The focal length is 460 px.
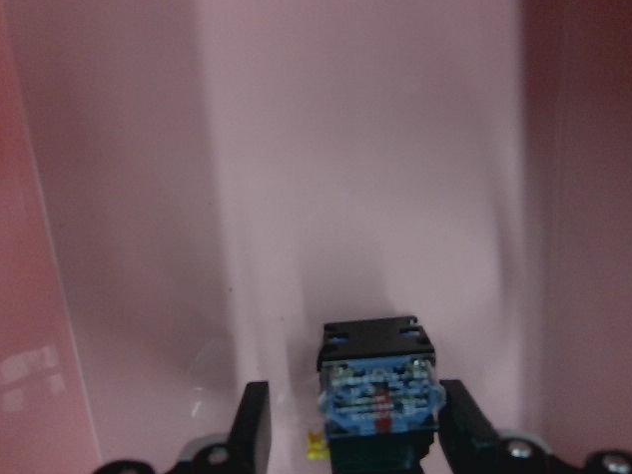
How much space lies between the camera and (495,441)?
0.12 metres

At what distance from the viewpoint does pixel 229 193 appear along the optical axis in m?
0.15

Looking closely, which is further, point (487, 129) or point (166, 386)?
point (166, 386)

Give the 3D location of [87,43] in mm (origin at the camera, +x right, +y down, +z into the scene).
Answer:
(-69, -59, 140)

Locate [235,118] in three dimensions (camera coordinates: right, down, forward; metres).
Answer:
(-0.025, -0.037, 0.144)

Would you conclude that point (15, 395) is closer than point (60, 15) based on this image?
No

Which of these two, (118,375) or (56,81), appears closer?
(56,81)

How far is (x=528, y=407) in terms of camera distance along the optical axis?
163 mm

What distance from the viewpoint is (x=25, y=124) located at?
14.5 centimetres

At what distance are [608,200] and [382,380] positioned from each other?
9.3 centimetres

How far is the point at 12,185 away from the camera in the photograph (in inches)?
5.85

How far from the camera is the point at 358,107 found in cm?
14.3

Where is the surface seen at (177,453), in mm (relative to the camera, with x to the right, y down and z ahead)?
(-51, 79, 169)

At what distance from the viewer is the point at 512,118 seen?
14.3 centimetres

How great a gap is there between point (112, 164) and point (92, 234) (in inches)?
0.96

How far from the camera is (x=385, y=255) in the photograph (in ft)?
0.50

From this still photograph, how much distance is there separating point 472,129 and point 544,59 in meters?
0.03

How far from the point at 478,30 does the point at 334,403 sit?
4.65 inches

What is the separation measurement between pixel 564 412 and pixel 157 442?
0.481 ft

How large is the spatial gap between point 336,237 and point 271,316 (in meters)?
0.04

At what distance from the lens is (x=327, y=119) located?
144mm
